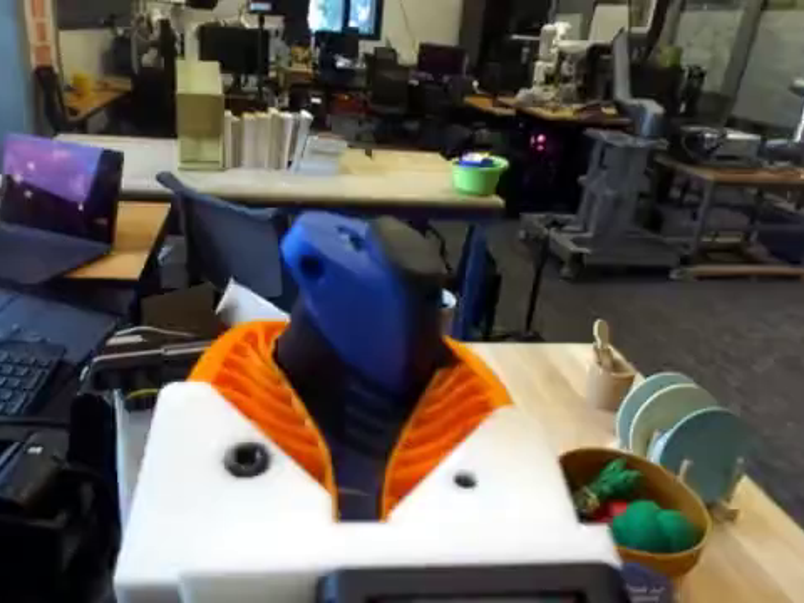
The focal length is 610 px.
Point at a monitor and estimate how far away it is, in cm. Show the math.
Location: (443, 59)
Endpoints: (417, 60), (466, 60)
Size in pixels = 466 - 417 = 49 px
Real size ~ 44.5 cm
Depth = focal length * real size / size in pixels = 610 * 44.5 / 49 = 554.0 cm
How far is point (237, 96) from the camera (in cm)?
498.2
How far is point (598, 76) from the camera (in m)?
4.565
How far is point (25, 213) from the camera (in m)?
1.532
